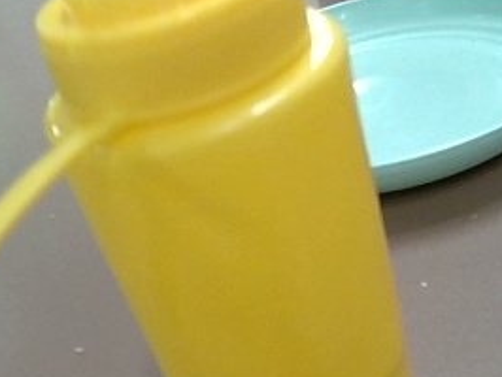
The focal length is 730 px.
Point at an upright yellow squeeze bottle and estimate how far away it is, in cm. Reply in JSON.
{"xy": [251, 308], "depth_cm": 10.7}
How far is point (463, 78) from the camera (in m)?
0.368
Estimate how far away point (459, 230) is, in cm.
28.0
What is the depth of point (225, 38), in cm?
8.7
